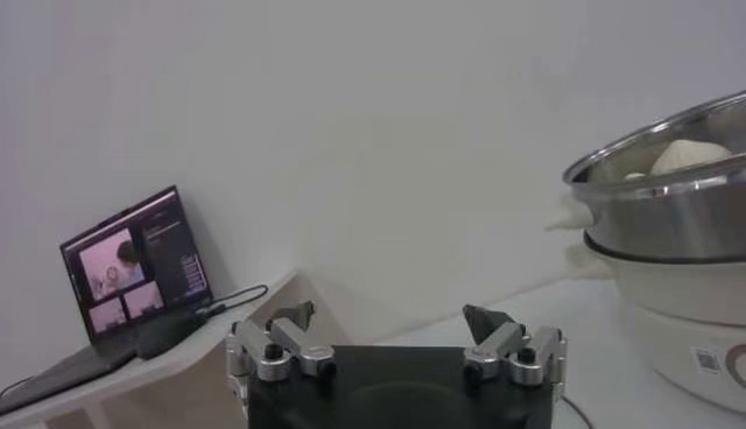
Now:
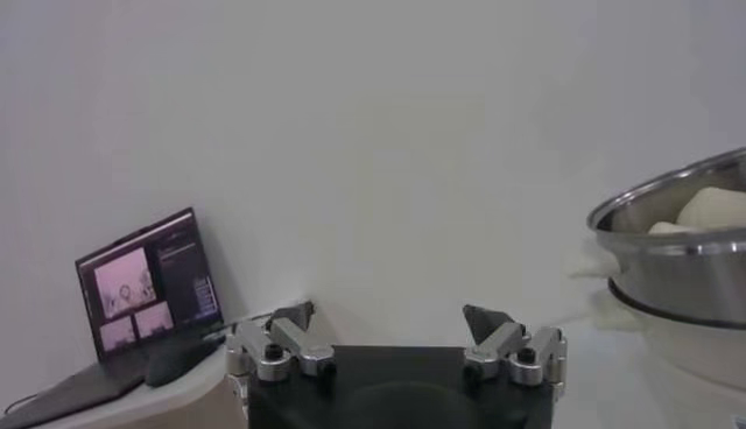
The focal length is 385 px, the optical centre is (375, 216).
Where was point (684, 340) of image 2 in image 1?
[652, 281]
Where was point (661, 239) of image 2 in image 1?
[630, 184]
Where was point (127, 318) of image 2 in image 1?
[116, 300]
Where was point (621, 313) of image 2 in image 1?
[595, 262]
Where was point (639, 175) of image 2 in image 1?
[616, 136]
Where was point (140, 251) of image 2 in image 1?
[125, 232]
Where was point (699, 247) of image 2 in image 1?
[666, 188]
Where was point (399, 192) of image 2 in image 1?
[382, 162]
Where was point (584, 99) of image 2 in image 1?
[562, 62]
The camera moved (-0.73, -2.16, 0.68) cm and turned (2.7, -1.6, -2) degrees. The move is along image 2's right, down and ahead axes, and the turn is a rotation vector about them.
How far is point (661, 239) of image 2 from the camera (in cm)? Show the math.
Same point in image 1: (630, 184)
Lens distortion: small
Corrected for the turn = (630, 184) rotated by (-2.7, 1.6, 2) degrees = (646, 211)
Parallax in y = 211 − 239 = -28 px
Pixels from centre = 211 − 216 = -5 px
Depth = (focal length × move down − pixels from centre × move ahead) / parallax = (385 × (-2.16) − (-5) × 0.68) / (-28) = (-831.6 − (-3.4)) / (-28) = -828.2 / (-28) = 29.6 cm
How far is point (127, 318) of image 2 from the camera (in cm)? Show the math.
Same point in image 1: (116, 300)
Lens distortion: small
Corrected for the turn = (116, 300) rotated by (-2.7, 1.6, 2) degrees = (126, 309)
Parallax in y = 309 − 318 = -9 px, too small to triangulate
Estimated depth ≈ 85.5 cm
